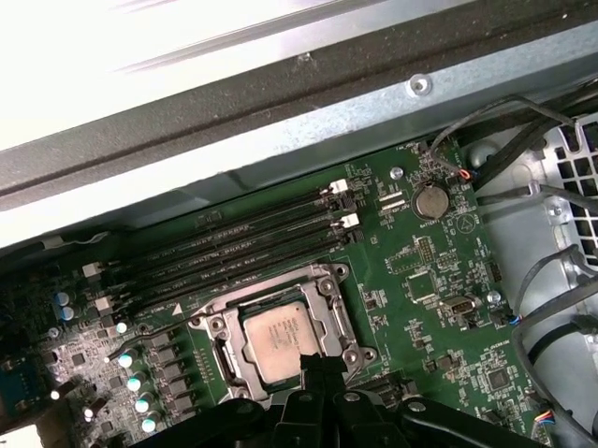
Relative to the camera, is pixel 196,130 nearer than pixel 459,407? Return JSON.
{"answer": true}
From this vantage point, how far off is pixel 173,173 in cm? Return JSON.
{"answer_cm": 7.8}
Is pixel 133,188 nearer to the camera than pixel 433,335, or the other way round? Return JSON.
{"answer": "pixel 133,188"}
From this vantage point, how far off is pixel 303,248 in cm? Return JSON.
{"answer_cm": 22.6}
At what distance from the camera does pixel 507,327 appear in cm? Return JSON.
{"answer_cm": 23.5}
